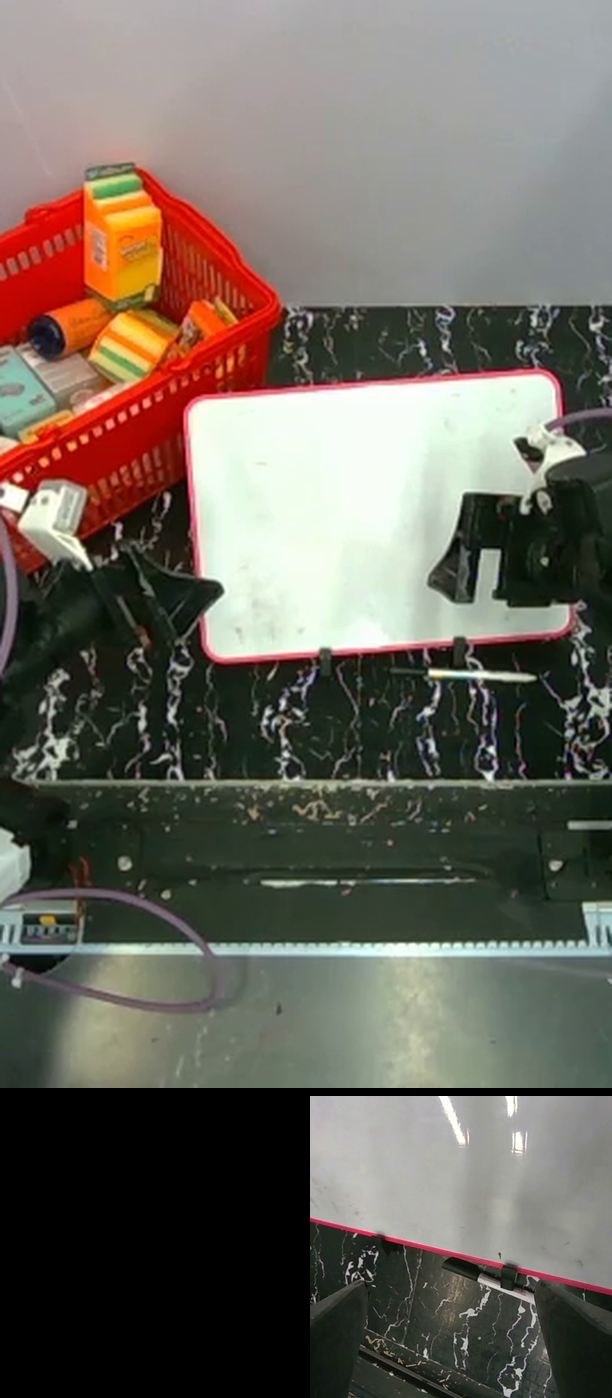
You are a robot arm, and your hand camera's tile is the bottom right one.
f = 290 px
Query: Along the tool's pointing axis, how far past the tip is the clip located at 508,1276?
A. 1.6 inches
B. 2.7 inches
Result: B
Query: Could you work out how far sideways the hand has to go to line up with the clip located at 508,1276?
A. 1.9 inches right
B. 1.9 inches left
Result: A
